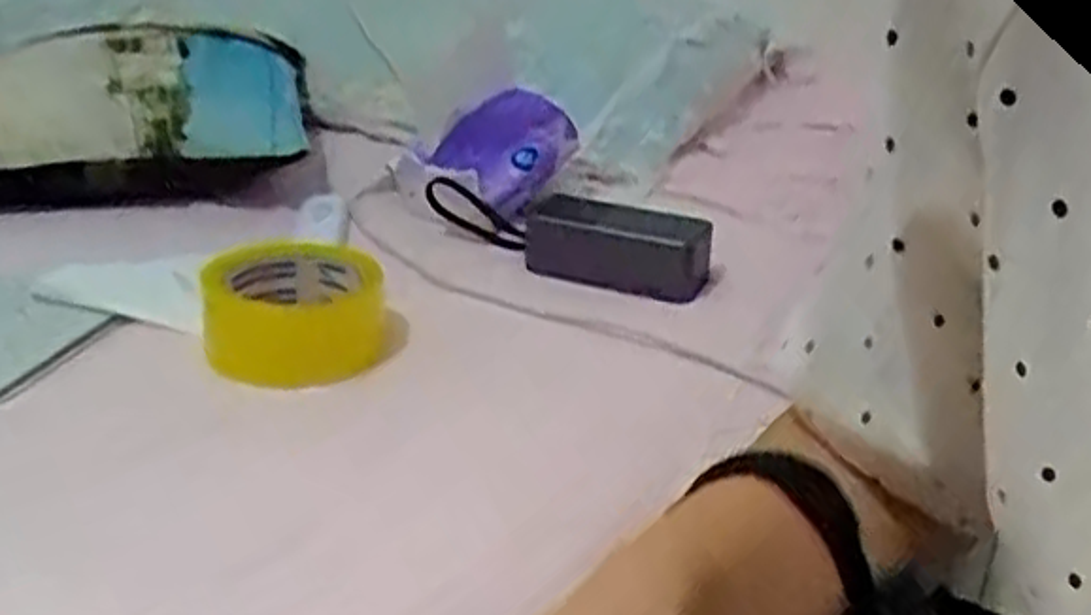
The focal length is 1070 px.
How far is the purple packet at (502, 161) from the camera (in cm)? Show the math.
Edge pixels: (557, 105), (481, 196)
True size: about 9.6 cm
Size in the image = sqrt((557 - 481)^2 + (196 - 105)^2) = 119 px
Depth = focal length * true size / size in the image = 1070 * 9.6 / 119 = 86.3 cm
